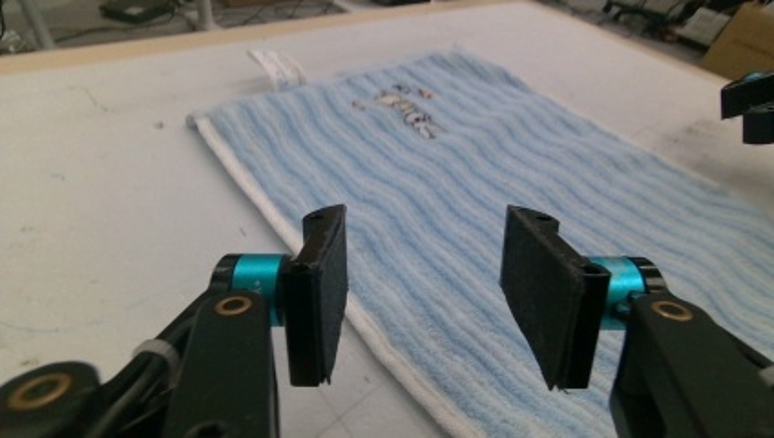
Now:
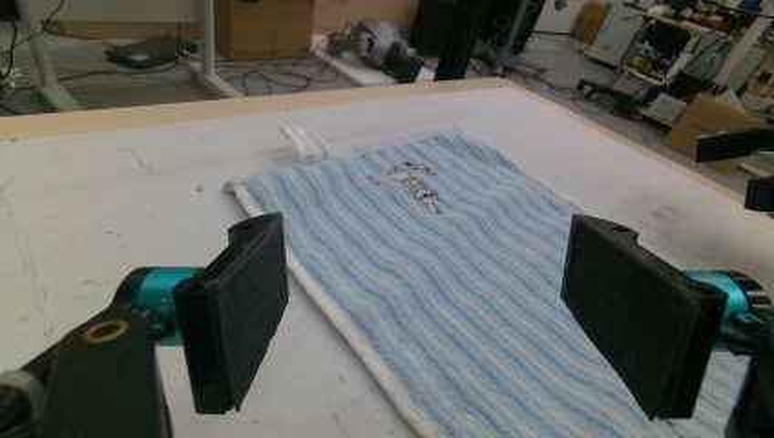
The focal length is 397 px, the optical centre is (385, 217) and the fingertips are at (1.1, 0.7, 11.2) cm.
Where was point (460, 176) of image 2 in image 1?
[459, 97]
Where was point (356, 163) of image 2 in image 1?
[339, 88]
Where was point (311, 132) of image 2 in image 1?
[285, 56]
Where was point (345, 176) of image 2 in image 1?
[325, 102]
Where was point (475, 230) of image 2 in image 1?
[473, 154]
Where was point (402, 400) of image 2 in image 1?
[379, 343]
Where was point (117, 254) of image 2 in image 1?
[62, 199]
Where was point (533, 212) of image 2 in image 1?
[543, 132]
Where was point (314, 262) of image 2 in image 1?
[284, 196]
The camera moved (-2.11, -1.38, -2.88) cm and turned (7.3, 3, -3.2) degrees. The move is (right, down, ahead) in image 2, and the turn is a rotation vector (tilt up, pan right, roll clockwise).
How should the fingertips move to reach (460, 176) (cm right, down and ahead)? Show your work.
Match in image 1: (459, 97)
Lens distortion: small
With the camera's turn undone = (459, 97) rotated by (-7.3, -3, 3.2) degrees = (441, 155)
Parallax in y = 155 - 176 = -21 px
Pixels from centre = 155 - 217 = -62 px
Depth = (focal length * move down - pixels from centre * move ahead) / parallax = (397 * (-1.38) - (-62) * (-2.88)) / (-21) = (-547.86 - 178.56) / (-21) = -726.42 / (-21) = 34.6 cm
Right of the camera = (x - centre x) * depth / focal length = (460 - 385) * 34.6 / 397 = 6.5 cm
Down from the camera = (y - centre y) * depth / focal length = (176 - 217) * 34.6 / 397 = -3.6 cm
From the fingertips = (right, down, depth) - fingertips = (6.5, -3.6, 34.6) - (1.1, 0.7, 11.2) = (5.4, -4.3, 23.4) cm
Between the fingers? no
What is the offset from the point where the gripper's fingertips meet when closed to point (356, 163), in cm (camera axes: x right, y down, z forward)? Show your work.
Match in image 1: (339, 88)
Lens distortion: small
With the camera's turn undone = (339, 88) rotated by (-7.3, -3, 3.2) degrees = (325, 138)
Parallax in x = 325 - 356 = -31 px
Pixels from centre = 325 - 385 = -60 px
Depth = (focal length * move right - pixels from centre * move ahead) / parallax = (397 * (-2.11) - (-60) * (-2.88)) / (-31) = (-837.67 - 172.8) / (-31) = -1010.47 / (-31) = 32.6 cm
Right of the camera = (x - centre x) * depth / focal length = (356 - 385) * 32.6 / 397 = -2.4 cm
Down from the camera = (y - centre y) * depth / focal length = (163 - 217) * 32.6 / 397 = -4.4 cm
From the fingertips = (right, down, depth) - fingertips = (-2.4, -4.4, 32.6) - (1.1, 0.7, 11.2) = (-3.5, -5.1, 21.4) cm
Between the fingers? no
